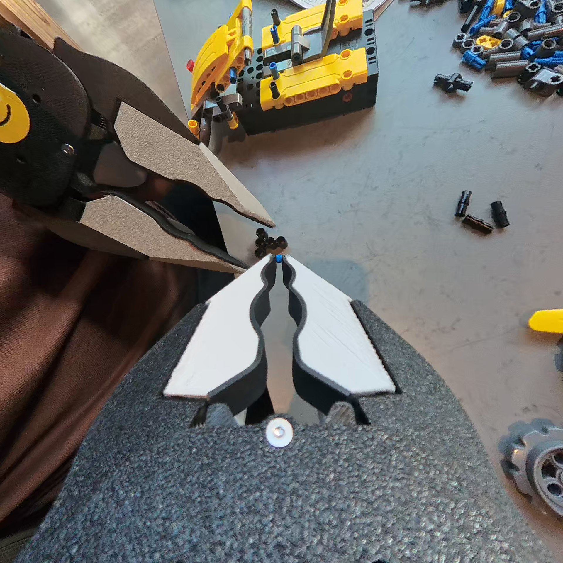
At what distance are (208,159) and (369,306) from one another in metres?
0.132

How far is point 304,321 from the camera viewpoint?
8.8 centimetres

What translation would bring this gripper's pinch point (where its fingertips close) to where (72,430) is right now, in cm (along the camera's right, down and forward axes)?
(-16.0, 12.9, 2.8)

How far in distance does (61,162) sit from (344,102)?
0.185 m

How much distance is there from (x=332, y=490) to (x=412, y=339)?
0.123 m

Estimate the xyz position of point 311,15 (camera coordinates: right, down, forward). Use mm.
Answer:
(22, -192, 170)

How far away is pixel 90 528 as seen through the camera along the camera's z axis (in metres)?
0.039

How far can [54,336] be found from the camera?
0.167 m

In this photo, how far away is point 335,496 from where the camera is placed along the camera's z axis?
43mm

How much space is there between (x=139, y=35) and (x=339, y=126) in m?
2.121

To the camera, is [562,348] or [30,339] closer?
[562,348]

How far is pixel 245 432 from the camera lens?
0.169 feet

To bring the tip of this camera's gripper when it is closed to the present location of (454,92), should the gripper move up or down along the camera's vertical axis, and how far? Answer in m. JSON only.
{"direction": "up", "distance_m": 0.118}

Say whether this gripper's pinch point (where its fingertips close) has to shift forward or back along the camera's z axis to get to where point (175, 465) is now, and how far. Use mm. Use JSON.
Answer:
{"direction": "back", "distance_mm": 106}

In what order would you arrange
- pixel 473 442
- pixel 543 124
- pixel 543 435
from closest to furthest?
1. pixel 473 442
2. pixel 543 435
3. pixel 543 124

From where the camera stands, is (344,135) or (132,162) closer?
(132,162)

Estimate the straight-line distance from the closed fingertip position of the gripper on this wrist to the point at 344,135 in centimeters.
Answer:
11.4

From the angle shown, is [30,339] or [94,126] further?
[30,339]

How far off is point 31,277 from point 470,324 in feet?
0.932

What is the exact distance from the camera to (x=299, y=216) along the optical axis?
18.0cm

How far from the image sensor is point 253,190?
19.6 centimetres

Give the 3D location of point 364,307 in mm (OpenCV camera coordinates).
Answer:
(33, 10, 94)

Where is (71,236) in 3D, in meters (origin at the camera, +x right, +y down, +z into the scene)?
(-0.123, -0.026, 0.138)

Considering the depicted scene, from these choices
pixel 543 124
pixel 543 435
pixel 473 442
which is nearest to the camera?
pixel 473 442

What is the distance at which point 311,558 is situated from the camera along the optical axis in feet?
0.120

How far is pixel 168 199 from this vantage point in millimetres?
288

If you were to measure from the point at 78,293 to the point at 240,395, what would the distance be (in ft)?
0.618
